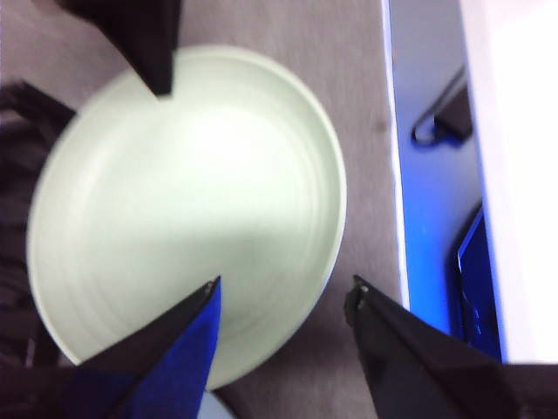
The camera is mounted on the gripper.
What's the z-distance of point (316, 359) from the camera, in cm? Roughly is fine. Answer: 25 cm
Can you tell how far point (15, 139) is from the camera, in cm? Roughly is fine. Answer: 33 cm
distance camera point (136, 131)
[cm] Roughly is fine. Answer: 26 cm
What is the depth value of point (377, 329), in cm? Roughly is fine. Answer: 10 cm
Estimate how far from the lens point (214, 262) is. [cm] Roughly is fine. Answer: 24 cm
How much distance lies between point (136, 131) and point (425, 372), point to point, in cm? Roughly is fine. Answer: 24 cm
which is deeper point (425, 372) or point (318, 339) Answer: point (318, 339)
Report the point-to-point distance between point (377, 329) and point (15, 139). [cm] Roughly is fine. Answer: 35 cm
